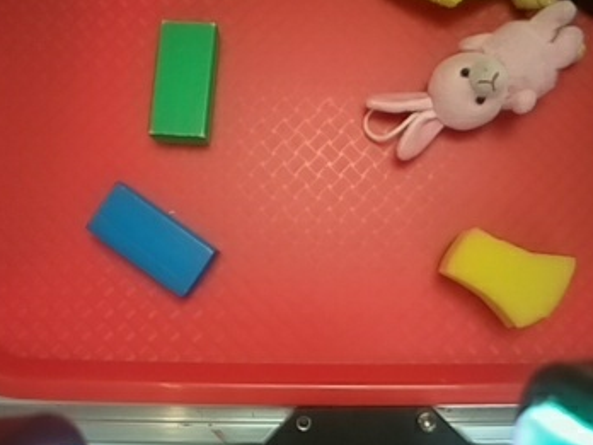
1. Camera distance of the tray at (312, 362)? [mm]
280
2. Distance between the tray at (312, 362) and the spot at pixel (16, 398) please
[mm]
146
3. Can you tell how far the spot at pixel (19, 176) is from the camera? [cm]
29.3
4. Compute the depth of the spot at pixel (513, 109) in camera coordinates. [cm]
26.9
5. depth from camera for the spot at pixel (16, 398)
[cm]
27.0
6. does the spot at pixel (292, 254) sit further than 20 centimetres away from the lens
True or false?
true
